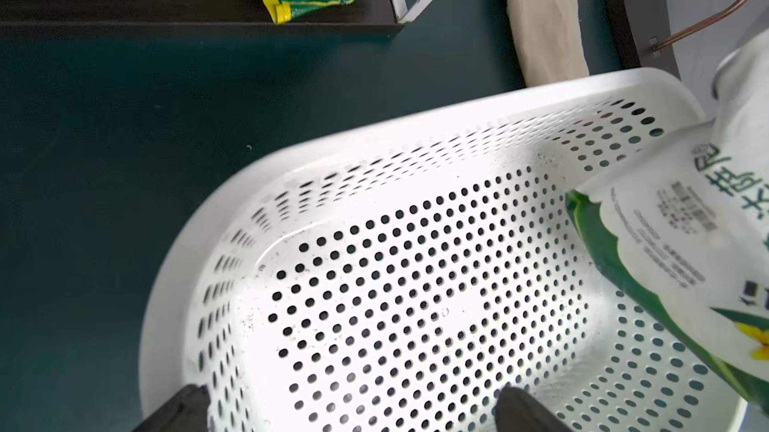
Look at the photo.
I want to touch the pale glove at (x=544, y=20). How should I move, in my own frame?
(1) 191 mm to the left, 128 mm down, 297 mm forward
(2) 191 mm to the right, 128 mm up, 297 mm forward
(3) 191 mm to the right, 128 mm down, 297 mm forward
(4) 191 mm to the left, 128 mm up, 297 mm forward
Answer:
2
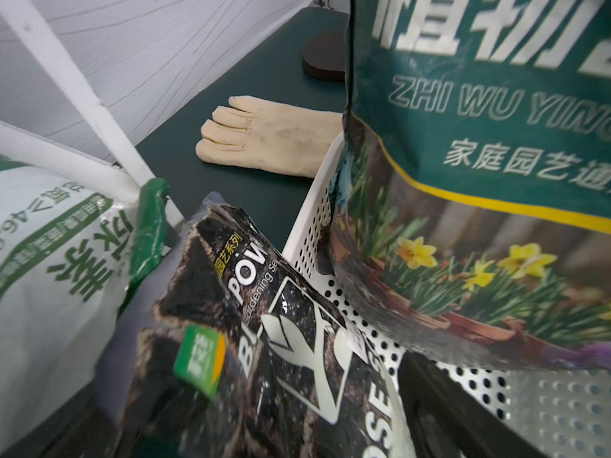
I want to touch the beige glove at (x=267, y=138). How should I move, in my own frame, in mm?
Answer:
8 mm to the left, 7 mm up, 334 mm forward
